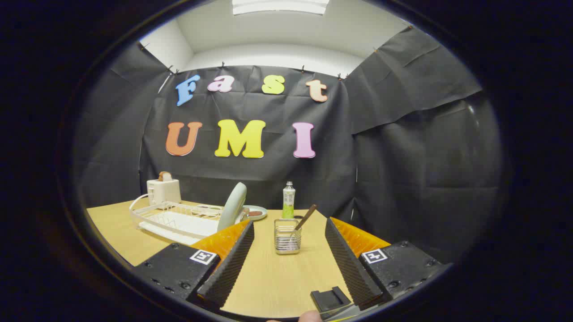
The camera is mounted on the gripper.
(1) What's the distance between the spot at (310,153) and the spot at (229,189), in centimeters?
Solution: 65 centimeters
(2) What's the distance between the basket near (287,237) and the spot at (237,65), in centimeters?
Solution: 159 centimeters
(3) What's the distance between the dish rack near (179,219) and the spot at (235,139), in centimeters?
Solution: 74 centimeters
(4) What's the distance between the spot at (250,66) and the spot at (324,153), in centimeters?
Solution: 119 centimeters
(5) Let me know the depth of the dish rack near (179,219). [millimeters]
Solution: 414 millimeters
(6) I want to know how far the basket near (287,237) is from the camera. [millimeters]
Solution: 339 millimeters
